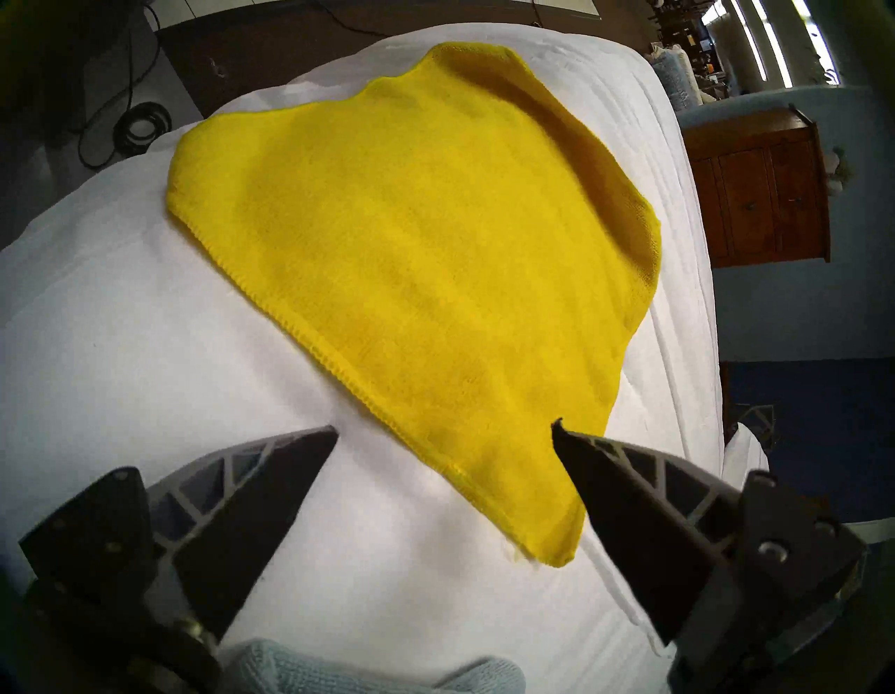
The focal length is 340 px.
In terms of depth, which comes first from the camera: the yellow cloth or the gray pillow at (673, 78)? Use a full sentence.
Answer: Between the yellow cloth and the gray pillow at (673, 78), the one that comes first in depth is the yellow cloth.
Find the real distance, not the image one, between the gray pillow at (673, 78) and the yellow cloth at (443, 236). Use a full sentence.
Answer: Measured point to point, the gray pillow at (673, 78) and the yellow cloth at (443, 236) are 150.6in apart.
